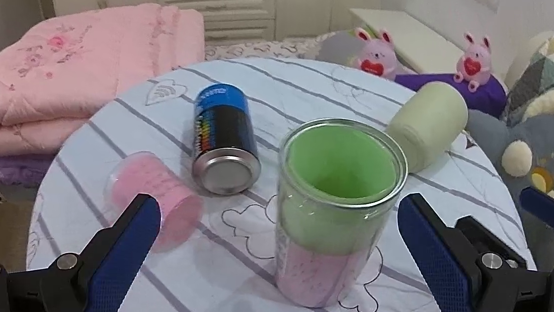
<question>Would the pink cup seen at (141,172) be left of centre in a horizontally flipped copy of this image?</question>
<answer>no</answer>
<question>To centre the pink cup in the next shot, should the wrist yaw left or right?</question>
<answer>left</answer>
